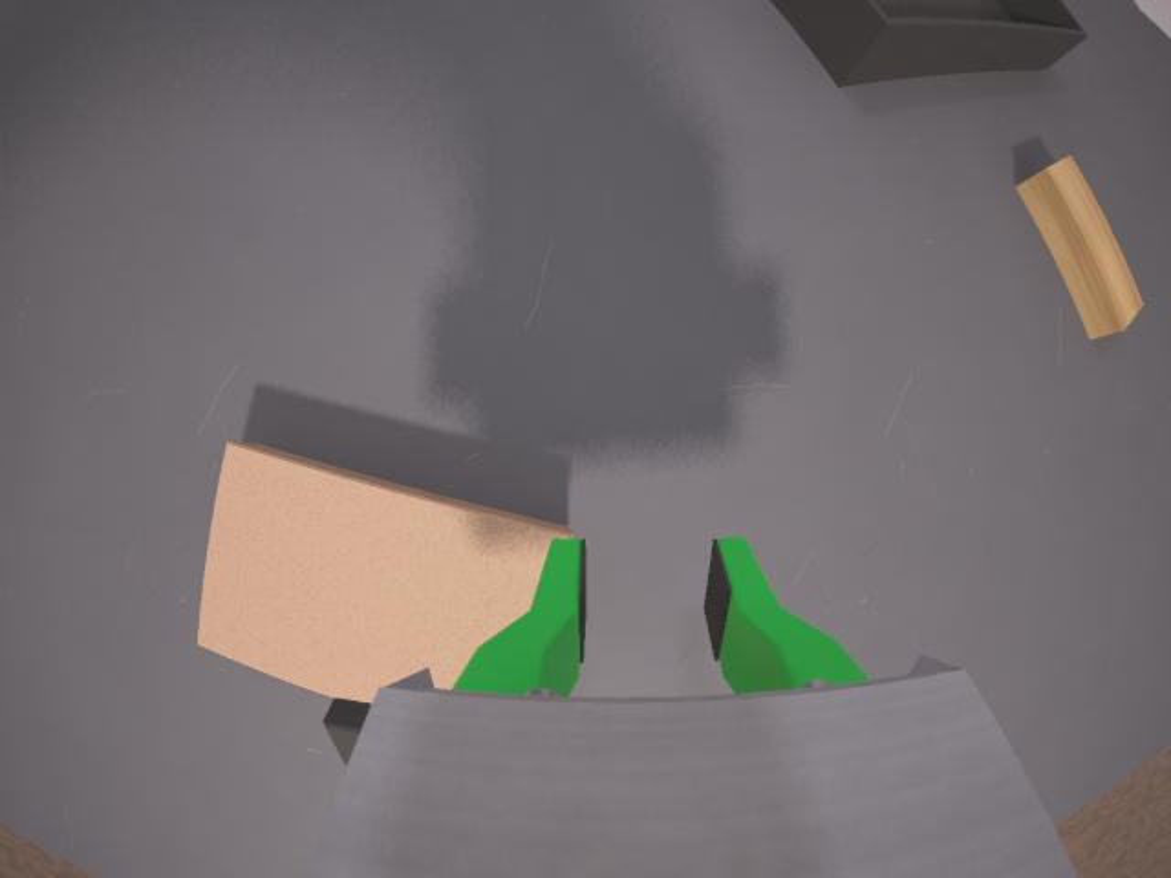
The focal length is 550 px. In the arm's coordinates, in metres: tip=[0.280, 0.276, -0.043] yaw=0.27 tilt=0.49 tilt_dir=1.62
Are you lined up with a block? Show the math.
Block: at (1082, 247)
Where the gripper would land: (617, 548)
Gap right in the picture ≈ 0.224 m
Gap up in the picture ≈ 0.127 m
Picture right, in the arm's axes = (cos(yaw), sin(yaw)) = (cos(0.27), sin(0.27)) = (0.964, 0.267)
Picture up, in the arm's axes = (-sin(yaw), cos(yaw)) = (-0.267, 0.964)
Move = gap right × picture right + gap up × picture up = 0.224 × (0.964, 0.267) + 0.127 × (-0.267, 0.964) = (0.182, 0.182) m
Target = tip + move = (0.280, 0.276) + (0.182, 0.182) = (0.462, 0.458) m
Distance to move = √(0.182² + 0.182²) = 0.257 m
Lined up (within 0.02 m)? 0.257 ≥ 0.02, so no
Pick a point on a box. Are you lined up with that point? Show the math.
Box: at (357, 575)
Where the gripper would land: (617, 548)
Gap right in the picture ≈ -0.074 m
Gap up in the picture ≈ -0.006 m
Picture right, in the arm's axes = (cos(yaw), sin(yaw)) = (cos(0.27), sin(0.27)) = (0.964, 0.267)
Picture up, in the arm's axes = (-sin(yaw), cos(yaw)) = (-0.267, 0.964)
Move = gap right × picture right + gap up × picture up = -0.074 × (0.964, 0.267) + (-0.006) × (-0.267, 0.964) = (-0.070, -0.026) m
Target = tip + move = (0.280, 0.276) + (-0.070, -0.026) = (0.210, 0.250) m
Distance to move = √((-0.070)² + (-0.026)²) = 0.075 m
Lined up (within 0.02 m)? 0.075 ≥ 0.02, so no
